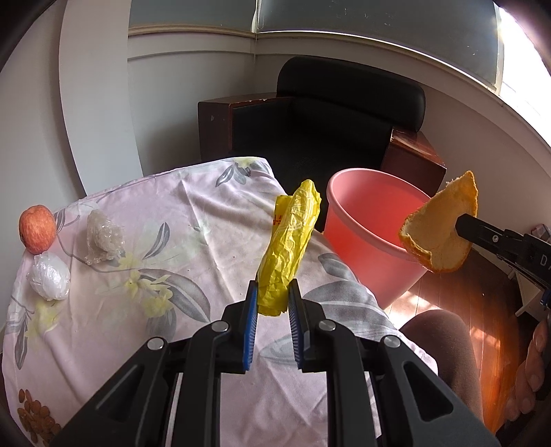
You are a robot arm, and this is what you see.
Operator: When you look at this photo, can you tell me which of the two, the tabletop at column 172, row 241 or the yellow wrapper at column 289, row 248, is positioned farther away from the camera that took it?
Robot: tabletop
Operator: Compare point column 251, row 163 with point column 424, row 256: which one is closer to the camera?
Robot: point column 424, row 256
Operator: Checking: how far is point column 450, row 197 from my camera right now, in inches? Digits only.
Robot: 5.0
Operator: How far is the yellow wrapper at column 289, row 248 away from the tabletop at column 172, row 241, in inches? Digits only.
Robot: 7.3
